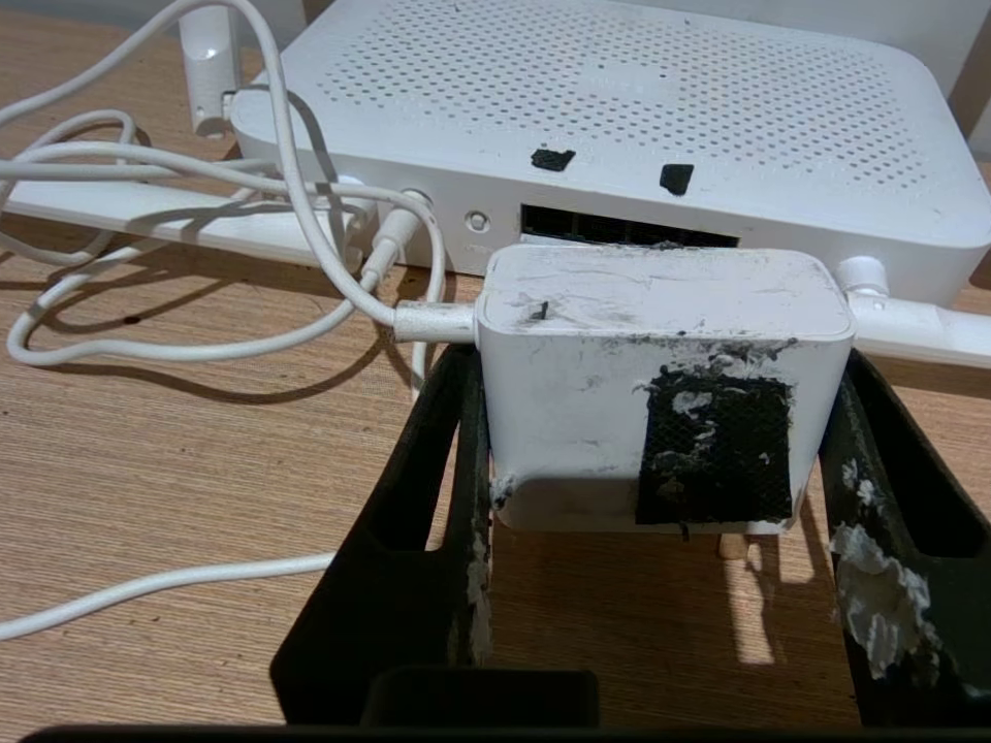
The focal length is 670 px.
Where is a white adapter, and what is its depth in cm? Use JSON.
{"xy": [664, 352], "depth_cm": 10.1}
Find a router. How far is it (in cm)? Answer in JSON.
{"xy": [586, 122], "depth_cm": 17.5}
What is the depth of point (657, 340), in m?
0.100
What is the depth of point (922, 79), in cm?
21.1
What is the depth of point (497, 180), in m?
0.160
